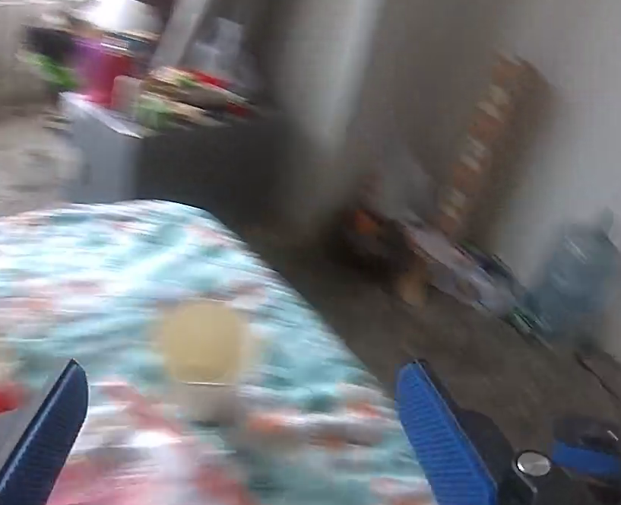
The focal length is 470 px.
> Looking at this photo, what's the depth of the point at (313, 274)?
140.3 centimetres
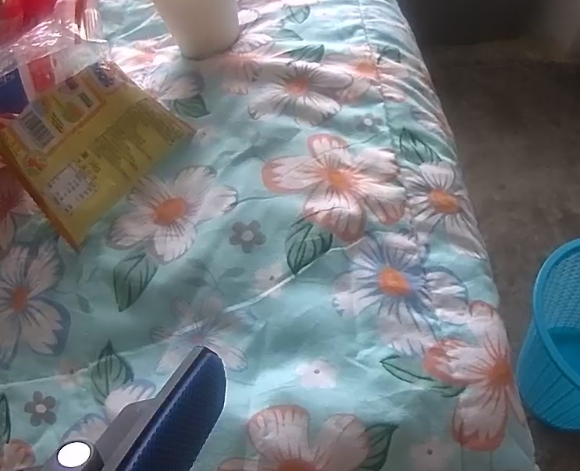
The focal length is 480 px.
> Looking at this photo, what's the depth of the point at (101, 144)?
26.4 centimetres
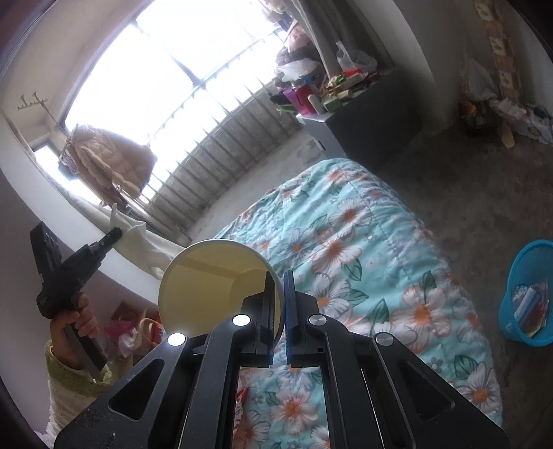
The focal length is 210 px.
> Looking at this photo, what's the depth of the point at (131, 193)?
147.9 centimetres
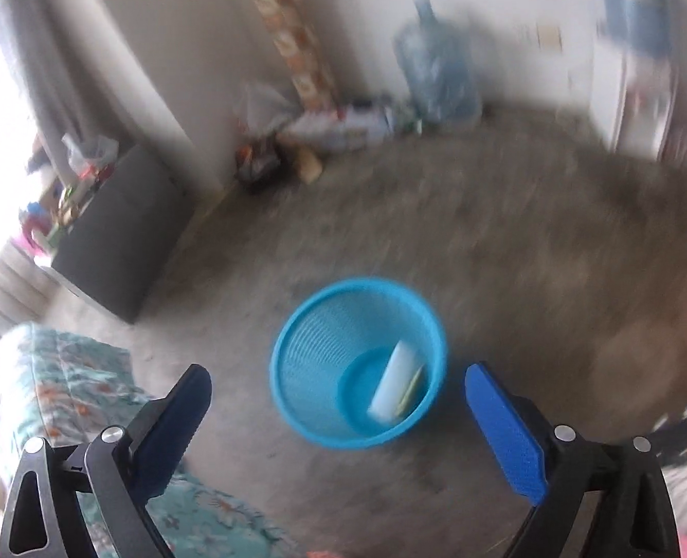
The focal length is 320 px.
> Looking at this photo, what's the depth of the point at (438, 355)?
37.9 centimetres
